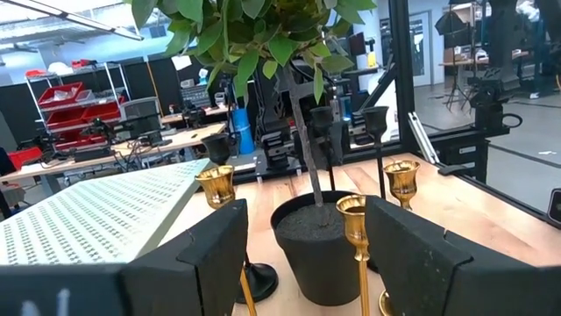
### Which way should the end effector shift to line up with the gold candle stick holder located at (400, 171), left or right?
Right, judging by the image.

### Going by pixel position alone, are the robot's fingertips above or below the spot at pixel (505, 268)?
In the picture, the robot's fingertips are above the spot at pixel (505, 268).

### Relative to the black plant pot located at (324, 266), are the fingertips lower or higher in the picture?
The fingertips are higher in the picture.

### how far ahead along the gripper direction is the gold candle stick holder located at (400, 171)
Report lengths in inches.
About 5.4in, forward only.

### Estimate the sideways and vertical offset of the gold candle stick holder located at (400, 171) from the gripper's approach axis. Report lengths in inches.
It's 3.7in to the right and 1.5in down.

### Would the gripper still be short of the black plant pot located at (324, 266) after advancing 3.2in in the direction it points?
yes

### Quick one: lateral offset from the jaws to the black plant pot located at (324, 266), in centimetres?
Maybe 3.2cm to the right.

